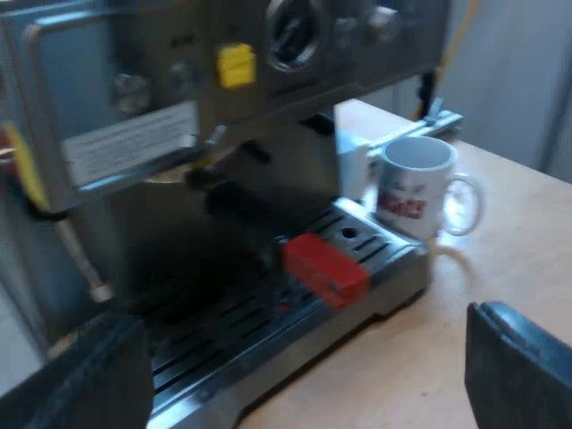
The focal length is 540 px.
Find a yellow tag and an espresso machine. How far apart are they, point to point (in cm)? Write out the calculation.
Yellow tag: at (236, 64), depth ≈ 29.9 cm
Espresso machine: at (206, 107), depth ≈ 29.9 cm
Difference in the image plane ≈ 2.9 cm
Depth difference = 29.9 − 29.9 = 0.0 cm
Distance = √(difference in the image plane² + depth difference²) = √(2.9² + 0.0²) = 2.9 cm
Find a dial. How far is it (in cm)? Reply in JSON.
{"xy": [290, 36], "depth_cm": 32.2}
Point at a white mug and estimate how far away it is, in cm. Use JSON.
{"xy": [415, 183], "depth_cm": 56.3}
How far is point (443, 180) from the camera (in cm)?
56.5
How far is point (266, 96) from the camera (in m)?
0.33
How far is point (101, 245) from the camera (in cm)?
41.7
